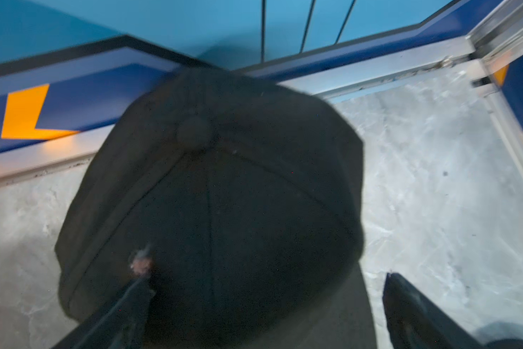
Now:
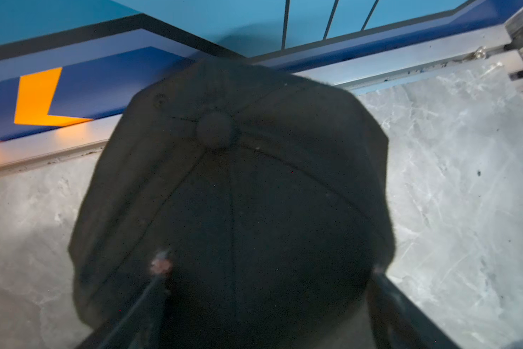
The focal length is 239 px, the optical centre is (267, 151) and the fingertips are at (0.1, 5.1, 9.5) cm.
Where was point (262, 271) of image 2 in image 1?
[235, 267]
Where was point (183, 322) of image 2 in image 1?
[166, 316]
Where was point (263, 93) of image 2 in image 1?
[241, 100]
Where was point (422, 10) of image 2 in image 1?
[391, 24]
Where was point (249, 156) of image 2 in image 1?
[226, 159]
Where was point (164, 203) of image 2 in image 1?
[144, 204]
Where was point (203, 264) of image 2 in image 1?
[183, 263]
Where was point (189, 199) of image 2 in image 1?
[168, 200]
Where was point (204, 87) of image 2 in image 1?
[187, 94]
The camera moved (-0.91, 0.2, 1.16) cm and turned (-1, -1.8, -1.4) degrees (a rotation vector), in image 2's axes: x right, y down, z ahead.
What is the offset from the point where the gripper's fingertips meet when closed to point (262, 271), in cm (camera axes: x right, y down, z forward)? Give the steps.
Same point in image 1: (235, 267)
Lens distortion: small
With the camera's turn undone = (235, 267) rotated by (1, 1.8, 1.4) degrees = (240, 261)
Shift in x = 240 - 262 = -22 px
Pixels from centre = 240 - 267 = -27 px
Depth = (focal length × move right - pixels from centre × move ahead) / shift = (239 × (-0.91) - (-27) × 1.16) / (-22) = (-217.49 - (-31.32)) / (-22) = -186.17 / (-22) = 8.5 cm
Right of the camera ≈ -0.2 cm
Down from the camera ≈ 4.0 cm
From the fingertips = (right, down, depth) - fingertips = (-0.2, 4.0, 8.5) - (0.1, 5.1, 9.5) = (-0.3, -1.1, -1.0) cm
Between the fingers? maybe
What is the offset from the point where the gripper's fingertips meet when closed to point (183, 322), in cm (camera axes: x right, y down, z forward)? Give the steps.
Same point in image 1: (166, 316)
Lens distortion: small
With the camera's turn undone = (166, 316) rotated by (1, 1.8, 1.4) degrees = (172, 306)
Shift in y = 306 - 322 = -16 px
Pixels from centre = 306 - 151 = 155 px
Depth = (focal length × move down - pixels from centre × move ahead) / shift = (239 × 0.2 - 155 × 1.16) / (-16) = (47.8 - 179.8) / (-16) = -132 / (-16) = 8.2 cm
Right of the camera ≈ -2.9 cm
Down from the camera ≈ 5.5 cm
From the fingertips = (right, down, depth) - fingertips = (-2.9, 5.5, 8.2) - (0.1, 5.1, 9.5) = (-3.0, 0.4, -1.3) cm
Between the fingers? maybe
